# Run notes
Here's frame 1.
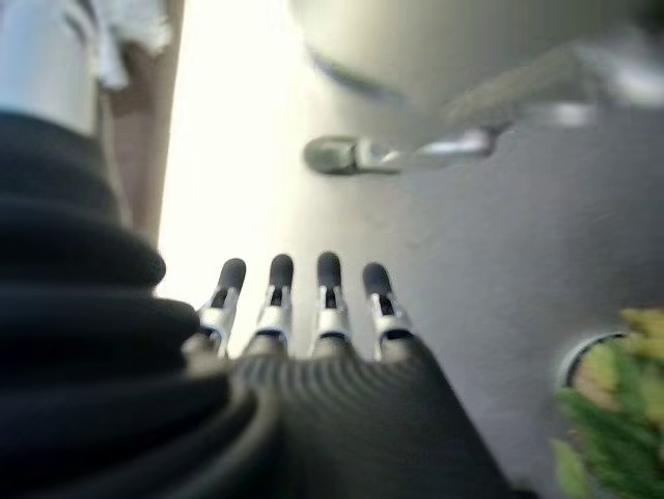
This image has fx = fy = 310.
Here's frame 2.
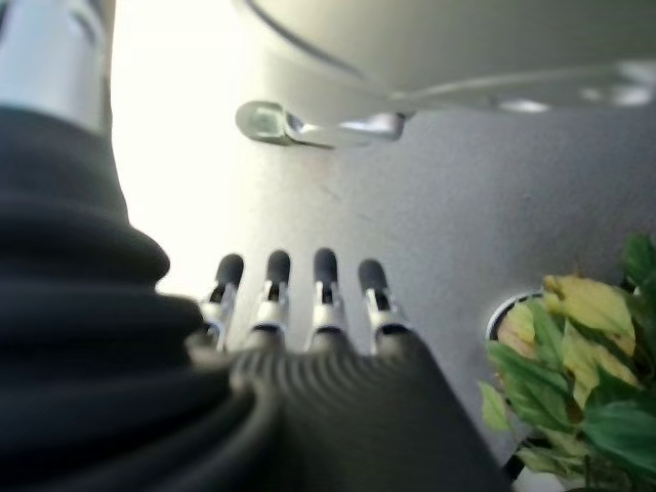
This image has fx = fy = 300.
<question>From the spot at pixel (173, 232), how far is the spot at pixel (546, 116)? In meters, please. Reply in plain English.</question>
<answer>Looks like 0.686 m.</answer>
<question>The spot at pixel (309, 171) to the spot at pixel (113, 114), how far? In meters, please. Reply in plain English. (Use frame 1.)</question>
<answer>I get 0.298 m.</answer>
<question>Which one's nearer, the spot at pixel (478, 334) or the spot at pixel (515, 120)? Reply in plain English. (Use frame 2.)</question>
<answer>The nearer one is the spot at pixel (515, 120).</answer>
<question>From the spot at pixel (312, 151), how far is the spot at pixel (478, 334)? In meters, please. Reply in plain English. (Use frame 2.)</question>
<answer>Roughly 0.525 m.</answer>
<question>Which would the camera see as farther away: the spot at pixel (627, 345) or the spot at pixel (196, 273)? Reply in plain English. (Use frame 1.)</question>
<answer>The spot at pixel (196, 273) is deeper.</answer>
